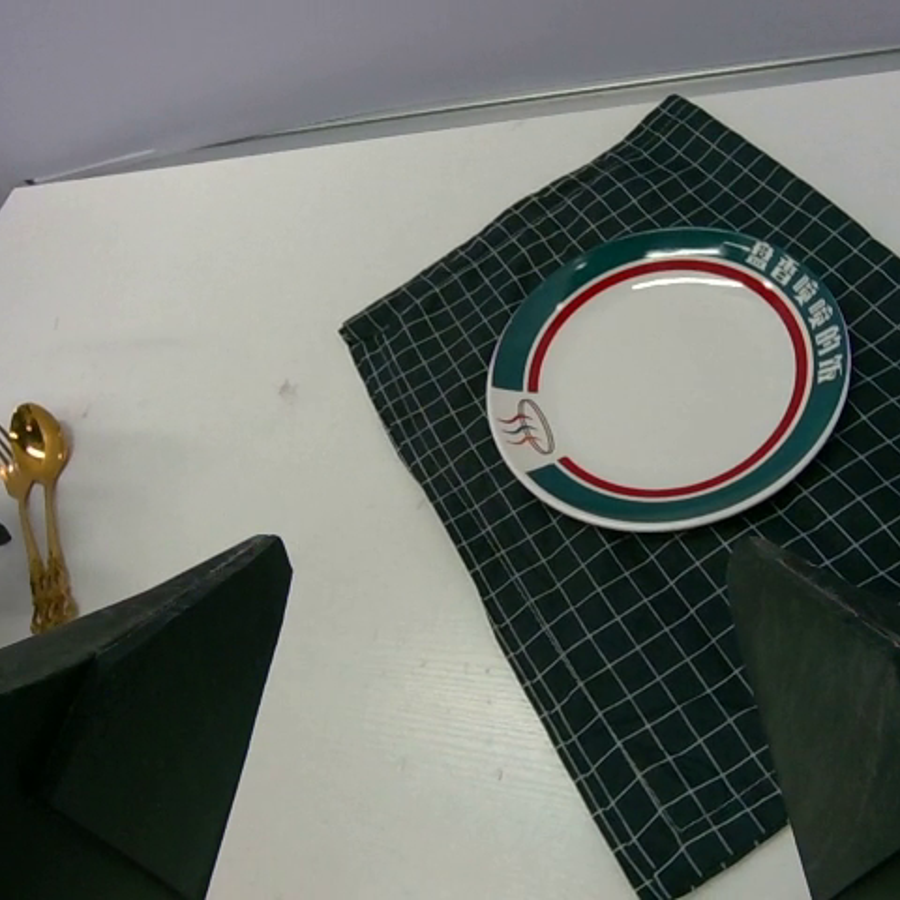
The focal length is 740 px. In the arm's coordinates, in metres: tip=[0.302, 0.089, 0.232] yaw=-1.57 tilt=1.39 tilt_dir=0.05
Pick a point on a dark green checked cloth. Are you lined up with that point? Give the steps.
Dark green checked cloth: pixel (612, 623)
Spot straight below the gripper: (665, 733)
Error right in the picture ≈ -0.021 m
Error up in the picture ≈ 0.052 m
Picture right, in the arm's axes = (cos(yaw), sin(yaw)) = (cos(-1.57), sin(-1.57)) = (0.001, -1.000)
Picture up, in the arm's axes = (-sin(yaw), cos(yaw)) = (1.000, 0.001)
Move = error right * picture right + error up * picture up = -0.021 * (0.001, -1.000) + 0.052 * (1.000, 0.001) = (0.052, 0.021) m
Goal = tip + move = (0.302, 0.089) + (0.052, 0.021) = (0.354, 0.110) m
Length of the move = sqrt(0.052^2 + 0.021^2) = 0.056 m
Lined up (within 0.02 m)? 0.056 >= 0.02, so no
